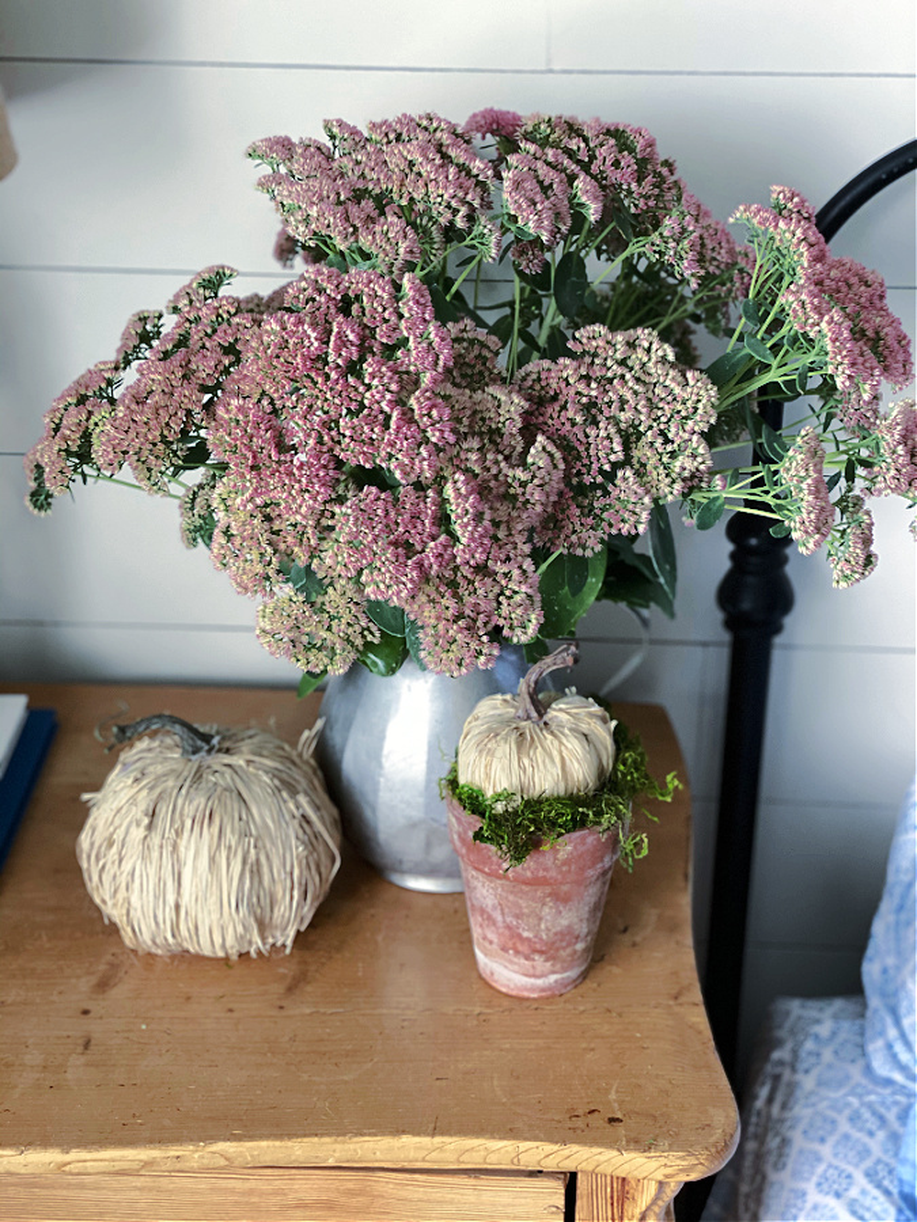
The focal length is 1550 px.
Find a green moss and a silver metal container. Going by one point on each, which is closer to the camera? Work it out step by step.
Green moss: pixel (568, 809), depth: about 86.2 cm
Silver metal container: pixel (402, 762), depth: about 96.8 cm
Comparison: 86.2 < 96.8
Answer: green moss
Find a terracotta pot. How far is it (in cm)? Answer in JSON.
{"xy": [534, 907], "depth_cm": 89.7}
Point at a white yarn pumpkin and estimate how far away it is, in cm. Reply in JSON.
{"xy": [209, 842], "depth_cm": 92.7}
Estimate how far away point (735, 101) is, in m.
1.08
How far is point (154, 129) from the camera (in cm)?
109.8
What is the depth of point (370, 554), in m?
0.79
